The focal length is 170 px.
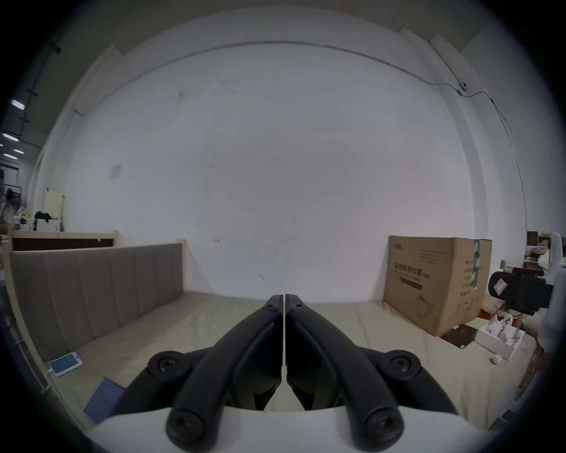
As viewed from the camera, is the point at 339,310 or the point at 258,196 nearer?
the point at 339,310

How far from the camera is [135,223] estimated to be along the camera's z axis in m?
1.13

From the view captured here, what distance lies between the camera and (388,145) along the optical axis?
3.678ft

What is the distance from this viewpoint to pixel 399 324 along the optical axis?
672mm

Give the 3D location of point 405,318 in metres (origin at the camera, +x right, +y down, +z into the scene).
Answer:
(0.728, 0.545, 0.731)

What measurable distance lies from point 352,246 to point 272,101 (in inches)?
51.86

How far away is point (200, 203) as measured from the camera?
1.12 meters

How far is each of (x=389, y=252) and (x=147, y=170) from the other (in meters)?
2.15

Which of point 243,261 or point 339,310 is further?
point 243,261

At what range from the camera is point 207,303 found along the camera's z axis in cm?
91.5

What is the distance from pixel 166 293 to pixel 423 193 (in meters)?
2.08

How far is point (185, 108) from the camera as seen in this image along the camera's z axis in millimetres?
1154

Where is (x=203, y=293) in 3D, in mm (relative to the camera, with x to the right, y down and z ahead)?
(-578, 483, 1068)

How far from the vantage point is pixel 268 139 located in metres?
1.13

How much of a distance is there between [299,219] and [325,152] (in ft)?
1.77

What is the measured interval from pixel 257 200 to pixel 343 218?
23.78 inches

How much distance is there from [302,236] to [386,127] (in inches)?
48.21

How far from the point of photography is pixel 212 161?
1.13 metres

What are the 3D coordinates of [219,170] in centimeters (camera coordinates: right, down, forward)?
(-46.5, -41.9, 112.9)

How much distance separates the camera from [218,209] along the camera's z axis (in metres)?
1.12

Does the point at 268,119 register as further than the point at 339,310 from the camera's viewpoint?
Yes
